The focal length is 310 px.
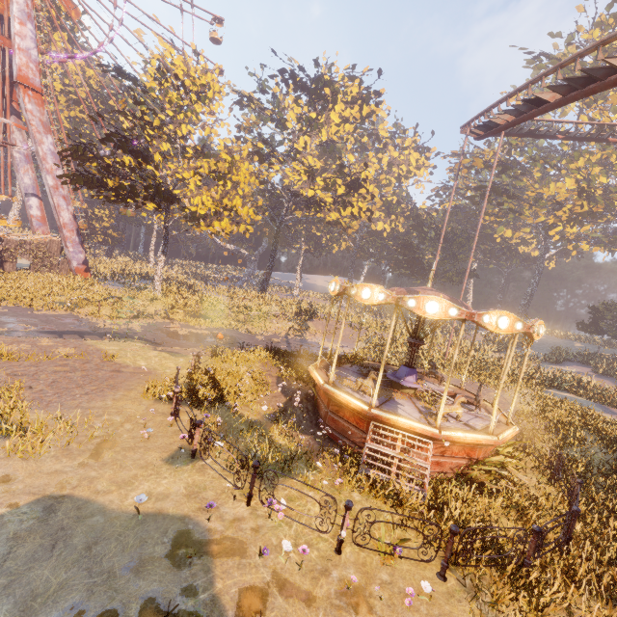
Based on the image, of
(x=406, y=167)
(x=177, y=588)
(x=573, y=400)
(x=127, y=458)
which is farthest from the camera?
(x=406, y=167)

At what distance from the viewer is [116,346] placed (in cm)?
1463

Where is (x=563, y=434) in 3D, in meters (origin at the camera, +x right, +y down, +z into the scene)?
(11.00, 5.43, 13.30)

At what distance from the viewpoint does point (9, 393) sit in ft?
27.2

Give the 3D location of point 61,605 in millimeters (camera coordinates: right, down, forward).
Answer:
(-3303, 3973, 4121)

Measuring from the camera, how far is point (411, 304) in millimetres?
8984

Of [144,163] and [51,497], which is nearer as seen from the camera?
[51,497]

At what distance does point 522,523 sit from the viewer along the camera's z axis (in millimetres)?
8367

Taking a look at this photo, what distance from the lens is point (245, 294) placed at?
124ft

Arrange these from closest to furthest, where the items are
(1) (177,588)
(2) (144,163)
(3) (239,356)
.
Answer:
(1) (177,588) < (3) (239,356) < (2) (144,163)

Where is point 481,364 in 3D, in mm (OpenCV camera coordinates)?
(12279, 4002, 21891)

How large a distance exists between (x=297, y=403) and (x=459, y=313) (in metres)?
6.80

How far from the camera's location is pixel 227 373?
13.1m

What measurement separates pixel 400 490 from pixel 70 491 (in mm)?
7302

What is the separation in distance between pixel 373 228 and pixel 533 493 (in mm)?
53748

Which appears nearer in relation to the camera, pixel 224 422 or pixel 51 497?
pixel 51 497

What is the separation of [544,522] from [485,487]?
157 cm

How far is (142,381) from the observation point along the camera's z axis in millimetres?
11250

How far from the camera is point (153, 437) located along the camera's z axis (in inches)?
320

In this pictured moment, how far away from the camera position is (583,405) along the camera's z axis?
1720 centimetres

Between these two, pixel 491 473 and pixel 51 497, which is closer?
pixel 51 497

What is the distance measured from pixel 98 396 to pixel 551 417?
1849cm

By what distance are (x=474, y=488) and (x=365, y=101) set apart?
42.1 meters
